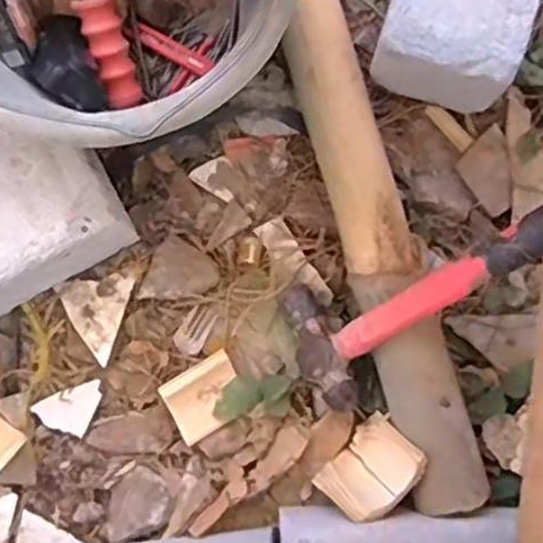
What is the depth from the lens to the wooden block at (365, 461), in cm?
51.7
